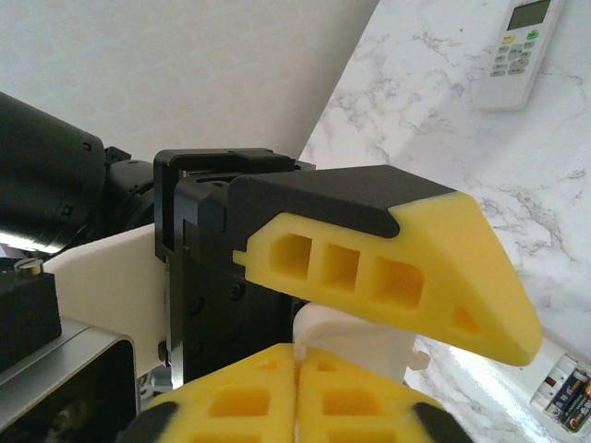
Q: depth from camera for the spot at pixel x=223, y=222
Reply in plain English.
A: From the lens, the spot at pixel x=223, y=222 is about 8.8 centimeters away.
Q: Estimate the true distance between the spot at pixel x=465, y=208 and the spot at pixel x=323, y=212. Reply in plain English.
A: The distance from the spot at pixel x=465, y=208 to the spot at pixel x=323, y=212 is 3.6 centimeters.
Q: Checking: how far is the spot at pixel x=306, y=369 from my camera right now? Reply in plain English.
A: Looking through the camera, the spot at pixel x=306, y=369 is about 7.6 centimeters away.
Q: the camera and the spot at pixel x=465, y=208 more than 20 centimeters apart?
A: No
